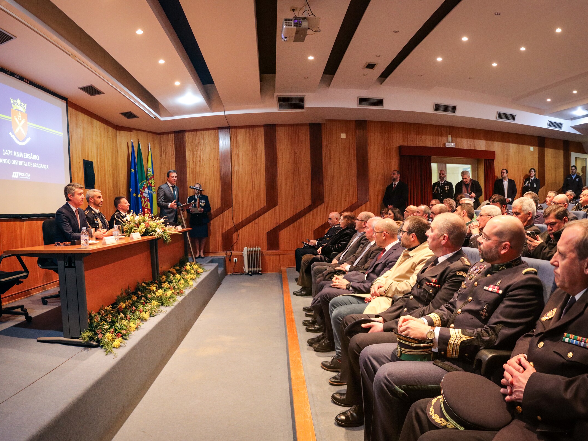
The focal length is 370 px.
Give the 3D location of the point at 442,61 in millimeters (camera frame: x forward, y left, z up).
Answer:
(5709, -2335, 2504)

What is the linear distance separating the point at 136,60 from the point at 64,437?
437 cm

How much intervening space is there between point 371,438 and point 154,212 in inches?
273

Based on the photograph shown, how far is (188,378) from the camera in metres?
2.83

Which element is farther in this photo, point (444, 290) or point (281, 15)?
point (281, 15)

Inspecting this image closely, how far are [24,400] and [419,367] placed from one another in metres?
1.92

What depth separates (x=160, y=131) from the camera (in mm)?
7717

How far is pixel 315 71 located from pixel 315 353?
14.4 ft

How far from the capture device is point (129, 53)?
14.8 ft

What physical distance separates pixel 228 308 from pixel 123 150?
13.6 feet

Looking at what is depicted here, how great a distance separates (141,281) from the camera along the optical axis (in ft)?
12.8

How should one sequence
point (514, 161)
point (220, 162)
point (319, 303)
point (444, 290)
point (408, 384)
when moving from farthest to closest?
point (514, 161), point (220, 162), point (319, 303), point (444, 290), point (408, 384)

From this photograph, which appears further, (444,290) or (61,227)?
(61,227)

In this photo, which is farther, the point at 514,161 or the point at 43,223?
the point at 514,161

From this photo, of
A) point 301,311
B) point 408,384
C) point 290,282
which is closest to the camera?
point 408,384

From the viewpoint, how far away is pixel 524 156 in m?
9.28

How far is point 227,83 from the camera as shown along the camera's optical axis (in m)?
5.70

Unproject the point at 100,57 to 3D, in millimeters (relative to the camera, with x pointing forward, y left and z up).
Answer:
(5036, 2614, 2210)

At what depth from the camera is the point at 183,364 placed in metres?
3.08

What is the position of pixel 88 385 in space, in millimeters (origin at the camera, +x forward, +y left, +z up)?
(1988, 1093, -879)

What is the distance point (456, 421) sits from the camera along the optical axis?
125 cm

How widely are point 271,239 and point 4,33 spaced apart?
16.8 feet

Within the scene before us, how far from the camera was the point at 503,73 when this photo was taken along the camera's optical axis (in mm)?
6380
